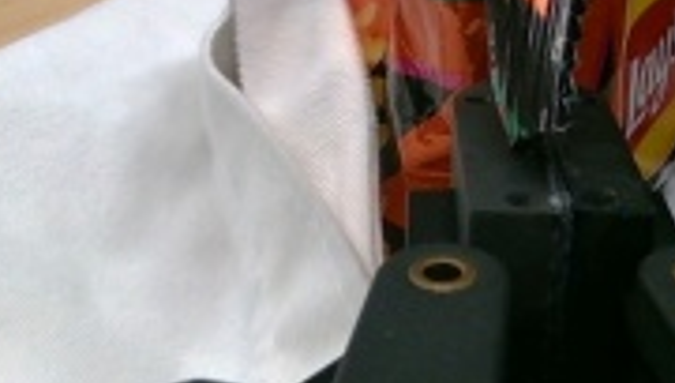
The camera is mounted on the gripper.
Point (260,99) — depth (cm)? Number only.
19.3
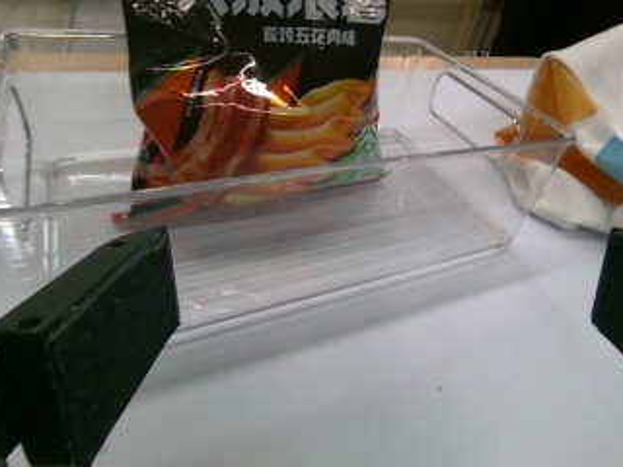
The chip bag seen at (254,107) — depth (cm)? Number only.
22.7
